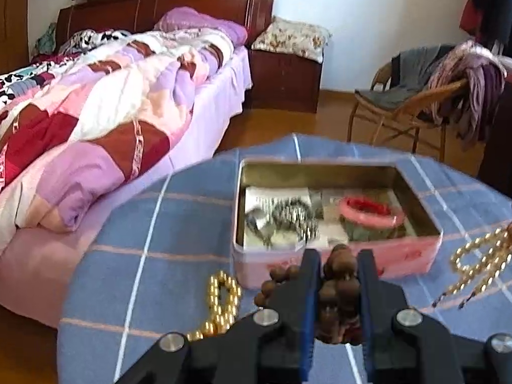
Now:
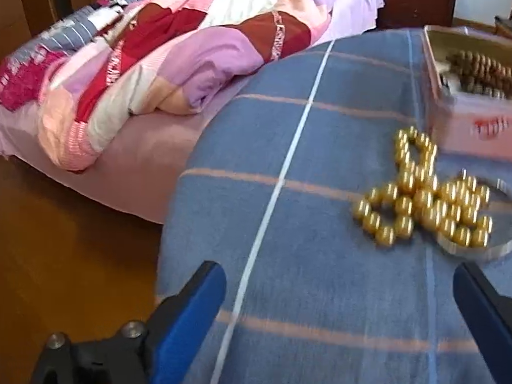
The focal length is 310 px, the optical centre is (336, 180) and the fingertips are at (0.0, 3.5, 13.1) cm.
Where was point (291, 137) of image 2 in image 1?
[131, 288]
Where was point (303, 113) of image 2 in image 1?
[140, 264]
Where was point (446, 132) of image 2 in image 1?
[245, 276]
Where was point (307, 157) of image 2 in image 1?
[143, 306]
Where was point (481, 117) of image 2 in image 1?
[272, 262]
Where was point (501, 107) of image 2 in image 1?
[288, 252]
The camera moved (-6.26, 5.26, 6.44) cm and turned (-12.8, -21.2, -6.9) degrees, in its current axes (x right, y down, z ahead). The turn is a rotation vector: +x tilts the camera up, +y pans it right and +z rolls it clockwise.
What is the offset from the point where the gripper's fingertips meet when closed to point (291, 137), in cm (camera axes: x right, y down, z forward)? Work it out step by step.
Match in image 1: (131, 288)
Lens distortion: too large to triangulate
Depth ≈ 21.5 cm
Right of the camera = (x - centre x) × depth / focal length = (291 - 336) × 21.5 / 310 = -3.1 cm
Down from the camera = (y - centre y) × depth / focal length = (137 - 180) × 21.5 / 310 = -3.0 cm
From the fingertips = (right, down, depth) - fingertips = (-3.1, -3.0, 21.5) - (0.0, 3.5, 13.1) = (-3.1, -6.5, 8.4) cm
Is that point where the fingertips would close? no
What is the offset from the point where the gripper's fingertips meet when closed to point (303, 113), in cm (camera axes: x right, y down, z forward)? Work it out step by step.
Match in image 1: (140, 264)
Lens distortion: too large to triangulate
Depth ≈ 23.5 cm
Right of the camera = (x - centre x) × depth / focal length = (303 - 336) × 23.5 / 310 = -2.5 cm
Down from the camera = (y - centre y) × depth / focal length = (113 - 180) × 23.5 / 310 = -5.1 cm
From the fingertips = (right, down, depth) - fingertips = (-2.5, -5.1, 23.5) - (0.0, 3.5, 13.1) = (-2.5, -8.6, 10.4) cm
Is that point where the fingertips would close? no
